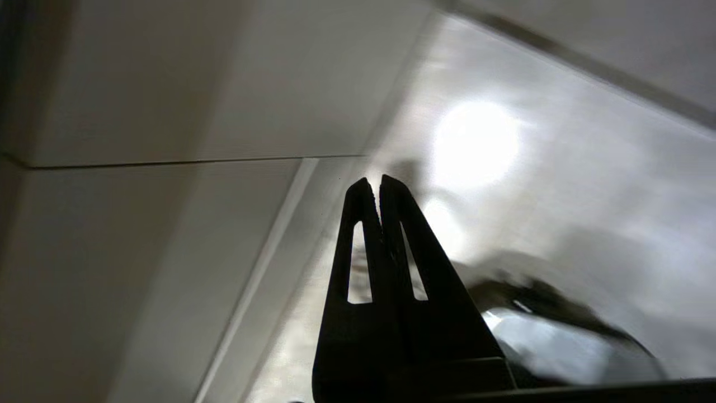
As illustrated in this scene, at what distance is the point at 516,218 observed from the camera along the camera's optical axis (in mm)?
888

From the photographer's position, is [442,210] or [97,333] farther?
[442,210]

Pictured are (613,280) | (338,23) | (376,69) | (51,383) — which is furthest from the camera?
(613,280)

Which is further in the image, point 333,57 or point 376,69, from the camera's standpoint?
point 376,69

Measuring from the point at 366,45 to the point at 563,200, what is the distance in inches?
24.86

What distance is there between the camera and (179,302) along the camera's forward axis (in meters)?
0.37

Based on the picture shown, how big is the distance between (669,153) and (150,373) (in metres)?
1.02

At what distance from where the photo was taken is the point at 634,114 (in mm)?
788

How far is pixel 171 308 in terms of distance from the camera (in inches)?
14.33

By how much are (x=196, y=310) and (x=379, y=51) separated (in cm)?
43.3

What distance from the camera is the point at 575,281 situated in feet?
2.79

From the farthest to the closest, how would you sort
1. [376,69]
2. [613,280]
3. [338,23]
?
1. [613,280]
2. [376,69]
3. [338,23]

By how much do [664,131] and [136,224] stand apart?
38.75 inches

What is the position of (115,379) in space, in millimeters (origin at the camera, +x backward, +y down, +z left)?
(-338, 160, 222)

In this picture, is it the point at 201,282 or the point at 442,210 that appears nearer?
the point at 201,282

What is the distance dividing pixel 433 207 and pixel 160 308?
725 mm

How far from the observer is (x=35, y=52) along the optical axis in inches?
5.99

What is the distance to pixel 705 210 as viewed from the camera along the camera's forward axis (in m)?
0.76

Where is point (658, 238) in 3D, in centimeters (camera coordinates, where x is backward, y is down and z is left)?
(-79.0, 6.9, -66.6)

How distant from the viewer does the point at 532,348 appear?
2.093ft

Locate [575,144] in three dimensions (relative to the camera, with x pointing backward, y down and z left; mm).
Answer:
(-832, -142, -506)

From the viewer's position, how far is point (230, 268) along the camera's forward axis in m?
0.45

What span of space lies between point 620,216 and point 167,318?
90.8 centimetres
